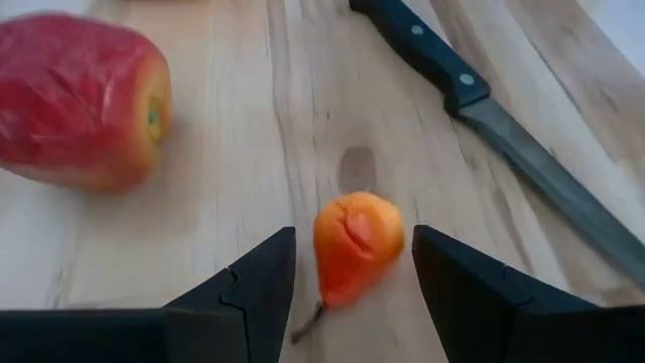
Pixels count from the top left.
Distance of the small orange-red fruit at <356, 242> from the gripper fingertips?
roughly 0.008 metres

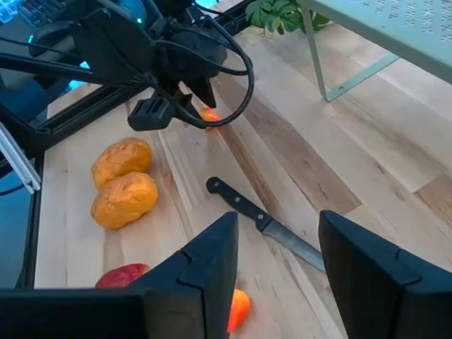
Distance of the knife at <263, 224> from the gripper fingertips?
roughly 0.222 metres

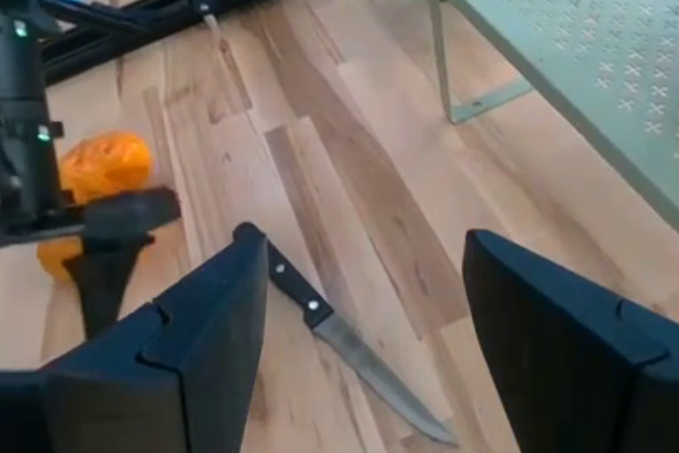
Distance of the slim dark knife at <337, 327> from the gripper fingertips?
roughly 0.266 metres

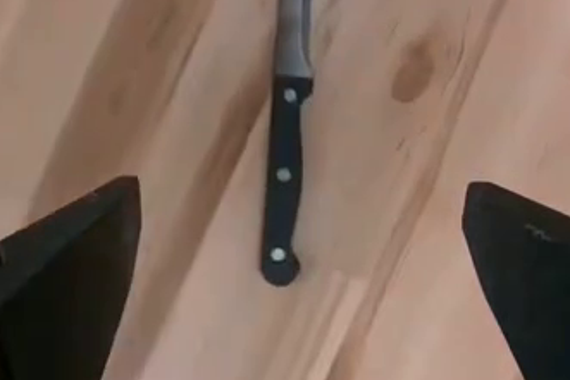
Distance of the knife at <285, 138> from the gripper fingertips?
roughly 0.167 metres

